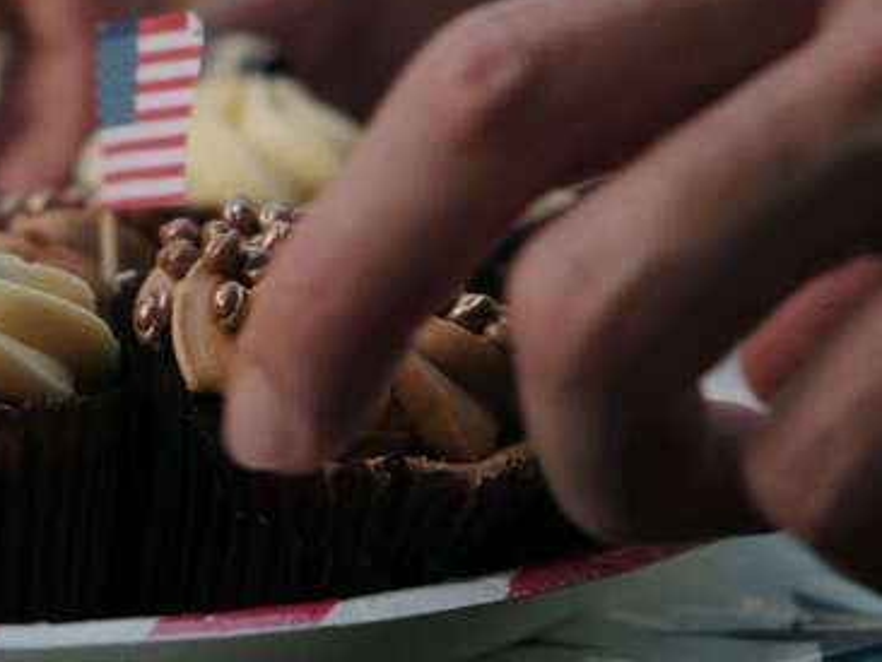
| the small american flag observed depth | 47.9 cm. |
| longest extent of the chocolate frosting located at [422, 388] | 5.6 cm. |
